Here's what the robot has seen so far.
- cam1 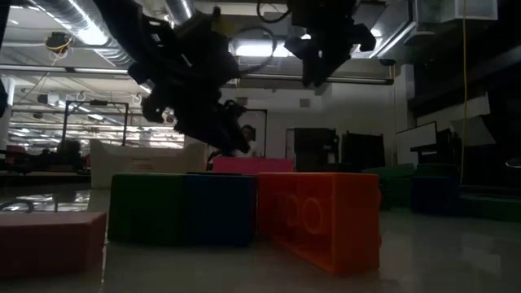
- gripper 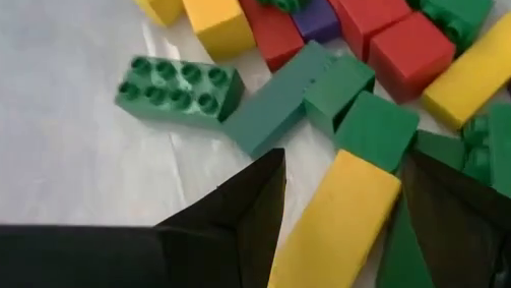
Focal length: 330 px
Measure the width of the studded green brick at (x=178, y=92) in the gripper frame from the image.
34 mm
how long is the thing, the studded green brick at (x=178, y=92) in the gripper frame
66 mm
